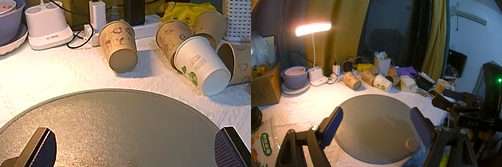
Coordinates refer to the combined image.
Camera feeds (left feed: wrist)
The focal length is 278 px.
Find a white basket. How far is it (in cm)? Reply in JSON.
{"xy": [245, 10], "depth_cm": 57.0}
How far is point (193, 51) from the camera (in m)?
0.440
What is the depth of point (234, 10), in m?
0.575
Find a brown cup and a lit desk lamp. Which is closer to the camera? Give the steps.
Brown cup: at (120, 45), depth ~ 48.2 cm
Lit desk lamp: at (45, 29), depth ~ 61.9 cm
Comparison: 48.2 < 61.9
Closer: brown cup
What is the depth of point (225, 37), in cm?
61.0
